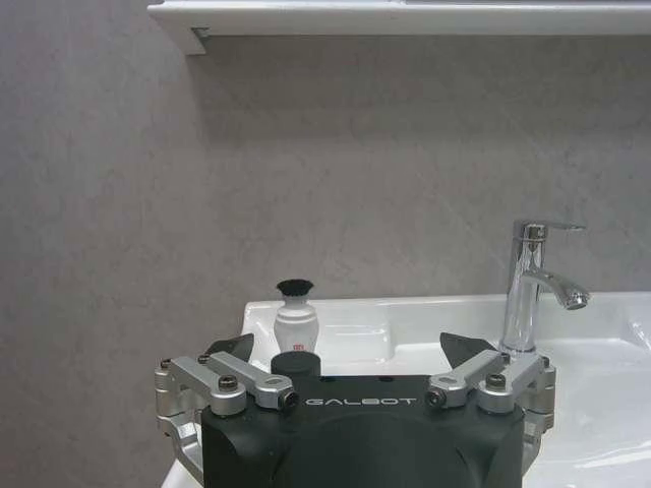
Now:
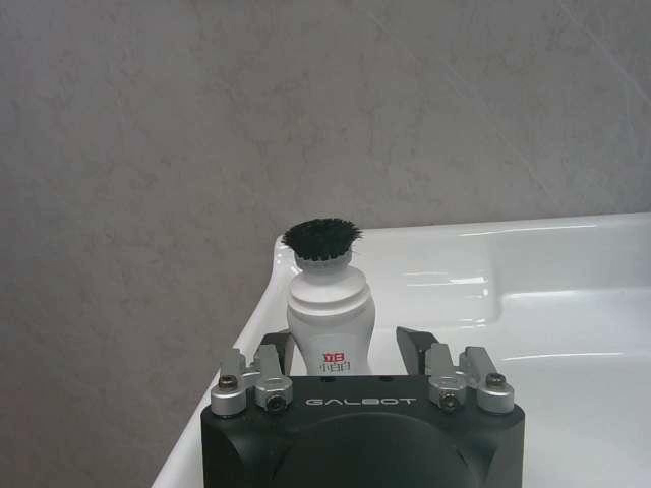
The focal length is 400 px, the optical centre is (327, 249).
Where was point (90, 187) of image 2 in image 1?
[106, 261]
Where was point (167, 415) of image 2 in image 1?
[129, 458]
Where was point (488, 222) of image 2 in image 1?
[387, 298]
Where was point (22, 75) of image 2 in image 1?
[75, 181]
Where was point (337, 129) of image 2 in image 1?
[292, 234]
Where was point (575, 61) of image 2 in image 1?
[431, 206]
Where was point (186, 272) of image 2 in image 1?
[171, 329]
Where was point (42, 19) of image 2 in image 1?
[101, 150]
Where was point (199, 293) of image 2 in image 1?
[179, 345]
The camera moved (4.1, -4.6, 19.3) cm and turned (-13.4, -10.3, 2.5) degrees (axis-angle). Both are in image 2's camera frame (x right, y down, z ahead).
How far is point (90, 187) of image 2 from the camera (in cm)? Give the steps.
Same point in image 1: (106, 261)
Lens distortion: small
With the camera's turn undone = (106, 261) rotated by (13.4, 10.3, -2.5) degrees = (188, 176)
Parallax in x = 188 - 90 = 98 px
Pixels from centre = 188 - 327 = -139 px
Depth = (focal length × move right - pixels from centre × move ahead) / parallax = (400 × 4.1 - (-139) × 19.3) / 98 = (1640 - (-2682.7)) / 98 = 4322.7 / 98 = 44.1 cm
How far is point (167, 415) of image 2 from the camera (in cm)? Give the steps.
Same point in image 1: (129, 458)
Lens distortion: small
With the camera's turn undone = (129, 458) rotated by (13.4, 10.3, -2.5) degrees = (230, 347)
Parallax in y = 347 - 415 = -68 px
Pixels from centre = 347 - 249 = 98 px
Depth = (focal length × move down - pixels from centre × move ahead) / parallax = (400 × (-4.6) - 98 × 19.3) / (-68) = (-1840 - 1891.4) / (-68) = -3731.4 / (-68) = 54.9 cm
